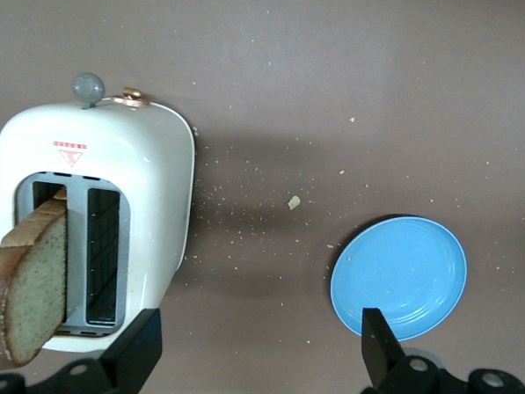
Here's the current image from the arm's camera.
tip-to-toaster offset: 106 mm left, 55 mm up and 114 mm forward
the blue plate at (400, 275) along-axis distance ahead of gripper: 325 mm
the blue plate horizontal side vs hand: right
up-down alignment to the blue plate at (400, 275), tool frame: 96 mm down
